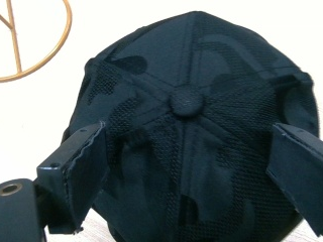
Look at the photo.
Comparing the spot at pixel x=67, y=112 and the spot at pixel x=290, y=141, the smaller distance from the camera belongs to the spot at pixel x=290, y=141.
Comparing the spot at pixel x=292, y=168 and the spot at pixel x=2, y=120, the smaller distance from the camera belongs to the spot at pixel x=292, y=168.
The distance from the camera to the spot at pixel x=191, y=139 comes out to 9.2 cm.
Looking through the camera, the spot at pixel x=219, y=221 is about 8.8 cm away.
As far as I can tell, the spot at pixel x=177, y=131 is 9.3 cm from the camera.
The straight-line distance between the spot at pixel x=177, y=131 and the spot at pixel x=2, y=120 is 25.1 cm.
